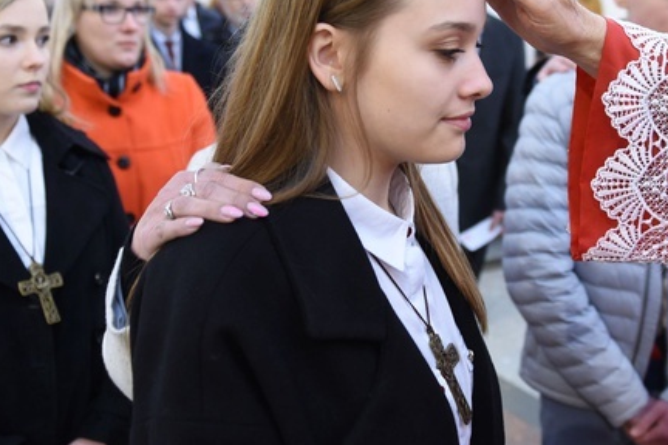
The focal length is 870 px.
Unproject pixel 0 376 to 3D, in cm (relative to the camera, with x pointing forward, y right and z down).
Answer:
(208, -76, 35)

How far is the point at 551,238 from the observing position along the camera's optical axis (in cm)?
222

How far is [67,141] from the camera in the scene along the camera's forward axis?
239 cm

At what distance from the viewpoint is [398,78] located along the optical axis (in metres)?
1.29

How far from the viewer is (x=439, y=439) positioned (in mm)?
1276

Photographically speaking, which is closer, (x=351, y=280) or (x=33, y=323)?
(x=351, y=280)

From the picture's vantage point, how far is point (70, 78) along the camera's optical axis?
3288mm

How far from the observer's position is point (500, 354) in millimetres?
4691

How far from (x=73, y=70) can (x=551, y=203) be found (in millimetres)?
1904

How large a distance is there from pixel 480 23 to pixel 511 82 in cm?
270

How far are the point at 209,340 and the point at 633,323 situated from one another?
141 cm

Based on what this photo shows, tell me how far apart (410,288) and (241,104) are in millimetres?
407

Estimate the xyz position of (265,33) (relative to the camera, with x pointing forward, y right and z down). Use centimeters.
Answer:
(136, -11, -29)

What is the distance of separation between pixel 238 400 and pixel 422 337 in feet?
1.21

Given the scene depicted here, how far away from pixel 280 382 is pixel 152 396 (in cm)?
18

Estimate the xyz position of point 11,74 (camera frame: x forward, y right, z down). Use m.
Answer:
(2.24, -0.80, -0.37)

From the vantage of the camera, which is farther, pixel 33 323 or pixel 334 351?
pixel 33 323

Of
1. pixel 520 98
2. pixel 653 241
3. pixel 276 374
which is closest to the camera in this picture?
pixel 276 374

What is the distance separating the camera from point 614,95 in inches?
54.1

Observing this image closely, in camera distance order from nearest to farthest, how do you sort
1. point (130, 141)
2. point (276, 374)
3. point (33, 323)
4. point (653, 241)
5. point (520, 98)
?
point (276, 374), point (653, 241), point (33, 323), point (130, 141), point (520, 98)

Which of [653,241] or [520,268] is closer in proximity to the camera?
[653,241]

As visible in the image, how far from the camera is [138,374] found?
1.26 metres

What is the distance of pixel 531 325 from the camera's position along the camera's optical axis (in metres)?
2.26
